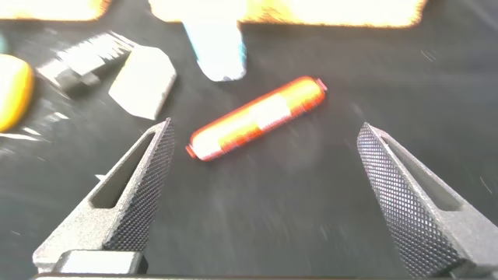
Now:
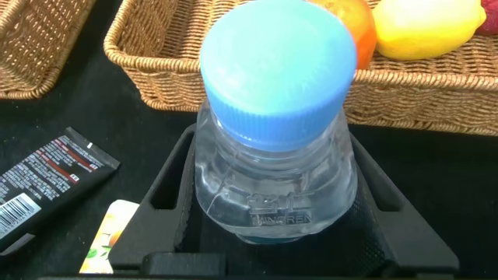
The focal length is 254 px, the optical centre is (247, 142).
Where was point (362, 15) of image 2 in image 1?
out of view
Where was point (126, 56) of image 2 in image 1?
out of view
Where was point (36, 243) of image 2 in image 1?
[97, 86]
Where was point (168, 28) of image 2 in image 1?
out of view
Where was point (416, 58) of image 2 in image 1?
out of view
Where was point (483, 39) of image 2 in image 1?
out of view
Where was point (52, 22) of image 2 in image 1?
out of view
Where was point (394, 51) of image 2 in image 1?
out of view
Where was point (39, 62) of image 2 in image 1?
out of view
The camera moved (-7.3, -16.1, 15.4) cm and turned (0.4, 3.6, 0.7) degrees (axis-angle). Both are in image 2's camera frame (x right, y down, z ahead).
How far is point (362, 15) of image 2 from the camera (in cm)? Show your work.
Match in image 1: out of view, so can't triangulate
Estimated depth ≈ 17.8 cm
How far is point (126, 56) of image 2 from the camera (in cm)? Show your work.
Match in image 1: out of view, so can't triangulate
Estimated depth ≈ 19.1 cm
